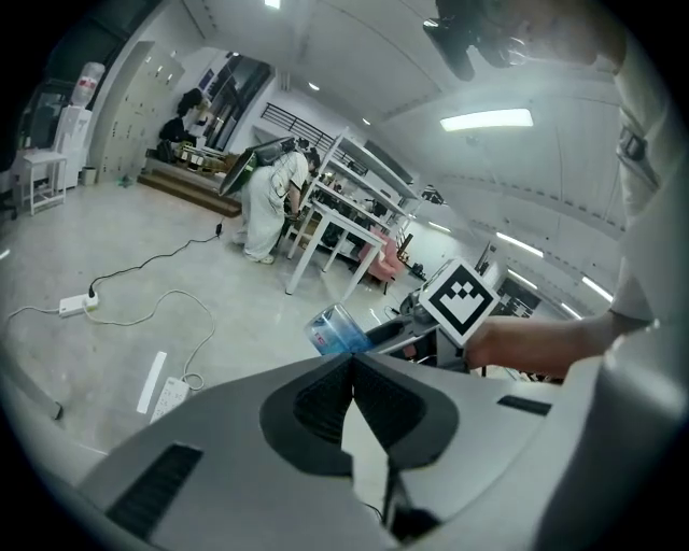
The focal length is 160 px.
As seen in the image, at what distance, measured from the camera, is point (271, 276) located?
1391 mm

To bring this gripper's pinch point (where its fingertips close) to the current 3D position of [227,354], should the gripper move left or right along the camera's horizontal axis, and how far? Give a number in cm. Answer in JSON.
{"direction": "left", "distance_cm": 57.4}

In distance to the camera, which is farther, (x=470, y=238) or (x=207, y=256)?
(x=470, y=238)

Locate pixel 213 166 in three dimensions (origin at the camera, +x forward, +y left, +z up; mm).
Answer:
(2505, 2914, 2350)

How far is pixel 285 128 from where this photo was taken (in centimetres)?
569.0

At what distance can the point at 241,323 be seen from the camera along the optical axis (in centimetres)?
80.8

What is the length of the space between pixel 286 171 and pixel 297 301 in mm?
1120

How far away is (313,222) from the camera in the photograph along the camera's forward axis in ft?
8.52

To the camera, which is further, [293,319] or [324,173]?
[324,173]

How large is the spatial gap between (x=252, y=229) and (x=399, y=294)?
2913 millimetres

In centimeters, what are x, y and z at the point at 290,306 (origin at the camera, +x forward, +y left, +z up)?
(119.4, 45.2, -23.8)

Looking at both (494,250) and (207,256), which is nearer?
(207,256)

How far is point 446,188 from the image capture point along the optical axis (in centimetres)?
350.0

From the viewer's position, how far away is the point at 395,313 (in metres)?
2.24

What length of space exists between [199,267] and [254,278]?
42.9 centimetres

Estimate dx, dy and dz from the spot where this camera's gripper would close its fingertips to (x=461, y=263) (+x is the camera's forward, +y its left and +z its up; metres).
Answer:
(0.034, -0.104, 0.065)

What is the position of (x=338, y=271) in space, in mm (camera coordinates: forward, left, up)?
(2474, 161, 52)

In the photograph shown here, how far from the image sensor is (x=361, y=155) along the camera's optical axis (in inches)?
94.40

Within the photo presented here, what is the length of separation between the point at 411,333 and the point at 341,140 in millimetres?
2941

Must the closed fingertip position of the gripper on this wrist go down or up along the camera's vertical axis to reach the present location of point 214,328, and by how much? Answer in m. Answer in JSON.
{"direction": "down", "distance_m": 0.221}

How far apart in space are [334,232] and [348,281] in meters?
1.03

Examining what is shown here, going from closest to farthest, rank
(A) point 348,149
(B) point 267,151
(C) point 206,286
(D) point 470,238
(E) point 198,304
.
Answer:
(E) point 198,304
(C) point 206,286
(B) point 267,151
(A) point 348,149
(D) point 470,238

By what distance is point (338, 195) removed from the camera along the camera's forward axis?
2410 millimetres

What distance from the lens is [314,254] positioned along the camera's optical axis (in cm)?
259.3

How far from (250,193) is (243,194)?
0.12 meters

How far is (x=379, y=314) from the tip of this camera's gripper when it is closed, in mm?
1901

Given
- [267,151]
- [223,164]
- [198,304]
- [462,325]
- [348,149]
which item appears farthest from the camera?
[223,164]
